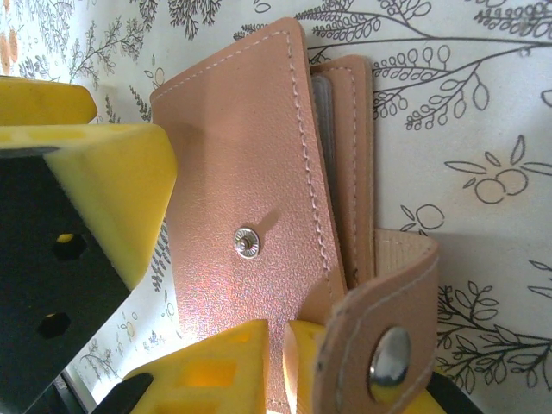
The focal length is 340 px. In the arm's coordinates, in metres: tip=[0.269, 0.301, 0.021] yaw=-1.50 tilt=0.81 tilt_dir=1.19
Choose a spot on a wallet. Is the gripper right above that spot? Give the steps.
Wallet: at (277, 243)
Spot straight below the gripper: (282, 335)
Offset right in the picture ≈ 0.002 m
Offset up in the picture ≈ 0.027 m
Picture right, in the arm's axes = (cos(yaw), sin(yaw)) = (cos(-1.50), sin(-1.50)) = (0.071, -0.997)
Picture up, in the arm's axes = (-sin(yaw), cos(yaw)) = (0.997, 0.071)
Move = offset right * picture right + offset up * picture up = 0.002 * (0.071, -0.997) + 0.027 * (0.997, 0.071) = (0.027, 0.000) m
New position = tip + move = (0.269, 0.301) + (0.027, 0.000) = (0.296, 0.301) m
Distance to move = sqrt(0.027^2 + 0.000^2) = 0.027 m
Lined up (within 0.02 m)? 0.027 >= 0.02, so no
